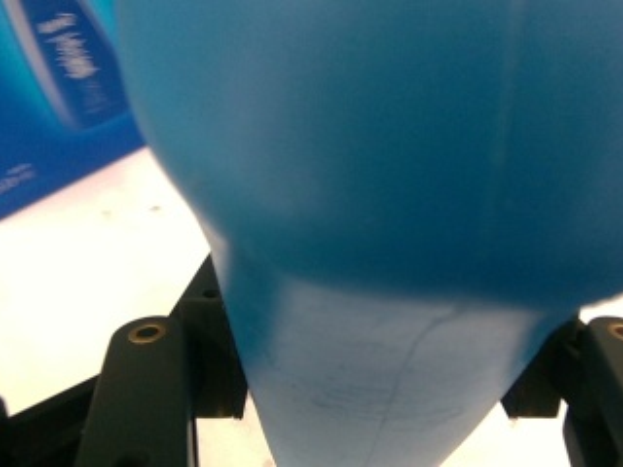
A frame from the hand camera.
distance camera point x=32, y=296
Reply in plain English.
That's 0.322 meters.

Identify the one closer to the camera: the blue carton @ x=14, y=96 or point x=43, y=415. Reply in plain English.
That would be point x=43, y=415.

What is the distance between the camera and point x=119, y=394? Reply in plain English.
0.057 meters.

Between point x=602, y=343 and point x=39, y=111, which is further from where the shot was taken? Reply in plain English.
That's point x=39, y=111.

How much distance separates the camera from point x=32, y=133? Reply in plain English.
0.334 meters from the camera.

